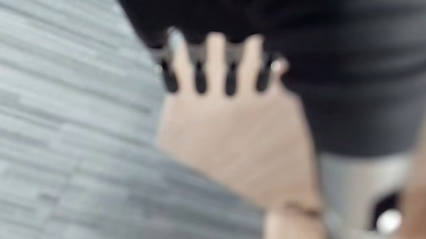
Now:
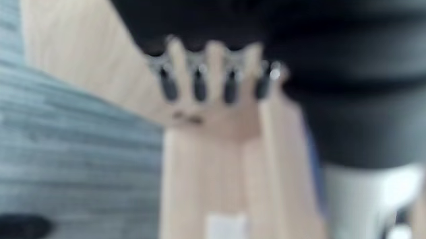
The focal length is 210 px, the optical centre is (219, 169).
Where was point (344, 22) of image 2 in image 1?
on the gripper
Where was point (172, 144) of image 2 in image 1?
[278, 233]
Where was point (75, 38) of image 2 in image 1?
[208, 131]
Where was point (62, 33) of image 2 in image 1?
[197, 127]
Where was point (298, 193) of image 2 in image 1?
out of view
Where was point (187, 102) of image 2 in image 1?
[310, 195]
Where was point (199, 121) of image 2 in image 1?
[317, 214]
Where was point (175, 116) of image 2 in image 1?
[287, 204]
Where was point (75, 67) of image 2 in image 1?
[197, 152]
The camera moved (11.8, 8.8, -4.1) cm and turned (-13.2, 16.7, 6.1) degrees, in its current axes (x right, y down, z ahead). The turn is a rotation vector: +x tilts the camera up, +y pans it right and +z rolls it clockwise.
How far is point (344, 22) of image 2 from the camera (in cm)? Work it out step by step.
In image 1: it moves with the camera, so can't triangulate
Depth: about 5.1 cm
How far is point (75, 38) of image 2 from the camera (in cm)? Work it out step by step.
In image 1: (208, 131)
Lens distortion: small
Corrected for the turn = (208, 131) rotated by (13.2, -16.7, -6.1) degrees = (133, 78)
Parallax in x = 133 - 75 = 58 px
Pixels from centre = 133 - 219 = -86 px
Depth = (focal length * move right - pixels from centre * move ahead) / parallax = (210 * 11.8 - (-86) * (-4.1)) / 58 = (2478 - 352.6) / 58 = 2125.4 / 58 = 36.6 cm
